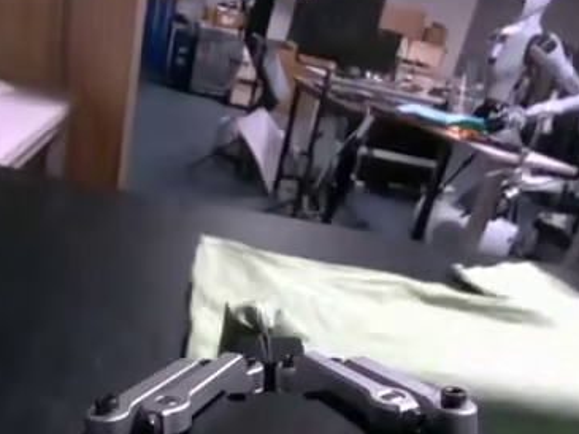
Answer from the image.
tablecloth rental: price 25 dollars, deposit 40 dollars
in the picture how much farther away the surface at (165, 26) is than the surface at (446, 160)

4.74m, approximately.

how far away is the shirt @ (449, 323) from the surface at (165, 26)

Somewhere around 7.63m.

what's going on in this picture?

a robot gripper is pinching a pale yellow-green cloth on a black table, with a cluttered workshop and a white humanoid-looking robot in the background.

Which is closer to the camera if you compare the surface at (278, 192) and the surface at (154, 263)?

The surface at (154, 263) is the nearer one.

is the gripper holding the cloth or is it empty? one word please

holding

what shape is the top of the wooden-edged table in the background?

flat and rectangular

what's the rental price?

25 dollars

